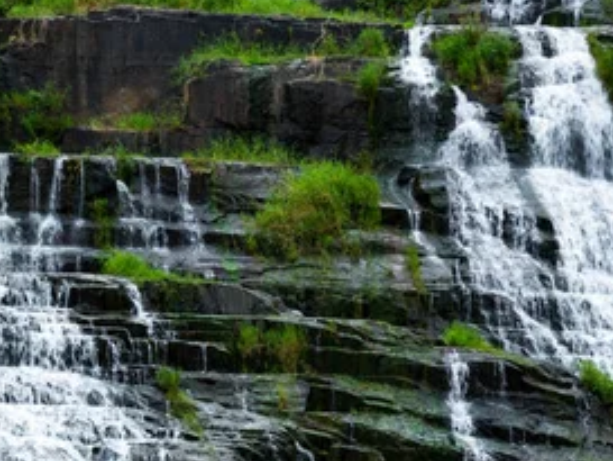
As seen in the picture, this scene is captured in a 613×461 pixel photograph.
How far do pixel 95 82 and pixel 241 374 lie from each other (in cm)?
1136

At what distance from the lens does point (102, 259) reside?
24.8m

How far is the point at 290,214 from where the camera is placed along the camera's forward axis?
2614 cm

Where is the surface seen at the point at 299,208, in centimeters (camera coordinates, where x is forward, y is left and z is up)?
(2624, 12, 38)

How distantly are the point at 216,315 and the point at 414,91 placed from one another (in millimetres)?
9039

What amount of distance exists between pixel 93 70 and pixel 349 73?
17.6 ft

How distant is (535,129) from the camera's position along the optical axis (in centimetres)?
3028

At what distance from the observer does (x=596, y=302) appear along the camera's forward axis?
2644 cm

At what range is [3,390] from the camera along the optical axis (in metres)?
20.6

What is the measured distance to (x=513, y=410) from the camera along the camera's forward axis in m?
22.4

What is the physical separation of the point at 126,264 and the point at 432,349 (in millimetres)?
5011

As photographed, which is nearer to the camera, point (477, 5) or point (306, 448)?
point (306, 448)

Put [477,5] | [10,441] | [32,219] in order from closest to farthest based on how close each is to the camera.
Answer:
1. [10,441]
2. [32,219]
3. [477,5]

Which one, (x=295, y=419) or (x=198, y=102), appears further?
(x=198, y=102)

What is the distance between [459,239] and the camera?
89.0 feet

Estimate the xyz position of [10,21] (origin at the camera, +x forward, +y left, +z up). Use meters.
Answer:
(31.79, 6.19, 4.37)

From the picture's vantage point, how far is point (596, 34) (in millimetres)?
32196

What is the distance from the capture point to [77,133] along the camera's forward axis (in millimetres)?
29829

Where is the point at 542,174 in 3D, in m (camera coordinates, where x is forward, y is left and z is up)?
(29.50, -4.45, 1.06)

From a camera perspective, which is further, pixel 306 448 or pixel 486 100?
pixel 486 100

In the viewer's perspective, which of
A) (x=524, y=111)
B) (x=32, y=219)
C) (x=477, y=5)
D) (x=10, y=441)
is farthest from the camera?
(x=477, y=5)

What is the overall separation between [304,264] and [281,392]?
4.14m

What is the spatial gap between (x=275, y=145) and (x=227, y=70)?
76.5 inches
